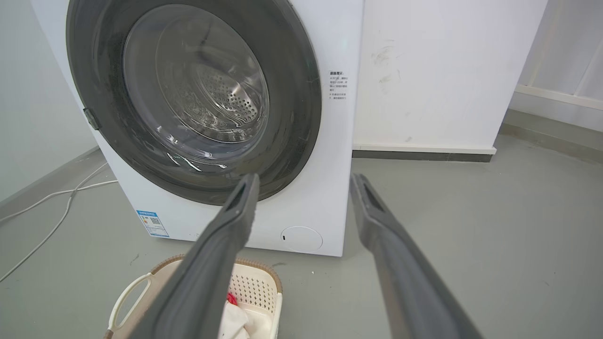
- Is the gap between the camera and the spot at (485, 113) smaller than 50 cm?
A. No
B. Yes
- A
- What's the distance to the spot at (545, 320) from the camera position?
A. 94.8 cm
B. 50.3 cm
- B
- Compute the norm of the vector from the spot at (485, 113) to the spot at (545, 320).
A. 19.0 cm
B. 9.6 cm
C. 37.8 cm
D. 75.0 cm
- D
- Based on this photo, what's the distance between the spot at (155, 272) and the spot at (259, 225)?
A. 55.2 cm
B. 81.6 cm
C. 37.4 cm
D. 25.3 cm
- D
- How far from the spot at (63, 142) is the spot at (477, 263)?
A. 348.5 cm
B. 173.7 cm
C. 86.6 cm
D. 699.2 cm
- B
